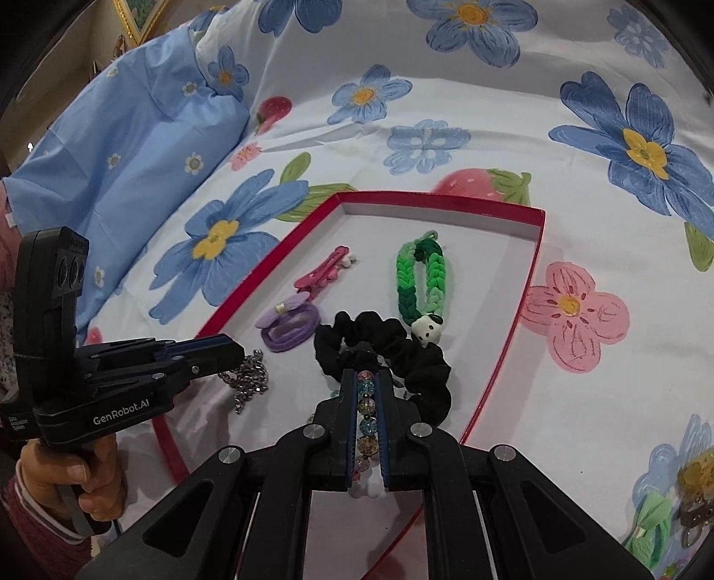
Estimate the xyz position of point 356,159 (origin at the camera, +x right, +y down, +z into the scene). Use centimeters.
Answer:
(-0.9, -19.5, 33.2)

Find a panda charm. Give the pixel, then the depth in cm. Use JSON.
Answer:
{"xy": [419, 281], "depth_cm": 18.7}

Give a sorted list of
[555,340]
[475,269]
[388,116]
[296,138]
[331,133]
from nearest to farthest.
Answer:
[555,340], [475,269], [388,116], [331,133], [296,138]

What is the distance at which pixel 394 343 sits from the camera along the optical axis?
0.486ft

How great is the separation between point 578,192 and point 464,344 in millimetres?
187

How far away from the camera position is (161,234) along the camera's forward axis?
43.3cm

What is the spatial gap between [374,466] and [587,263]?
0.636 feet

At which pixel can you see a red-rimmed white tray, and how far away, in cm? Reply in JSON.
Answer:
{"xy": [483, 286], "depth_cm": 17.1}

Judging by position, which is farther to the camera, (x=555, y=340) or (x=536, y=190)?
(x=536, y=190)

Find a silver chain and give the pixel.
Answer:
(247, 379)

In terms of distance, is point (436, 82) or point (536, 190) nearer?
point (536, 190)

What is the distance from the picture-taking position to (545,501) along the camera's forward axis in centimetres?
4.3

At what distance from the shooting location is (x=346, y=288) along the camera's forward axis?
216mm

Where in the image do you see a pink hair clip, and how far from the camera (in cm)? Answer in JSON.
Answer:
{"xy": [321, 271], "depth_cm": 22.5}

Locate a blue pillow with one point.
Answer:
[120, 160]

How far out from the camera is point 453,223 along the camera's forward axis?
215mm

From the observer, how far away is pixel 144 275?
0.367 metres

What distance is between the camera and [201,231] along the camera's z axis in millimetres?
370

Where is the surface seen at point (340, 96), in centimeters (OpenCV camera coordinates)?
(-3.8, -36.1, 37.3)

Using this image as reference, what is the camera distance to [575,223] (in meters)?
0.165

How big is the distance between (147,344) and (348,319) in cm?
15.3

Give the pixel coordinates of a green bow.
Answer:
(647,526)

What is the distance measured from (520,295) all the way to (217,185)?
0.531 m
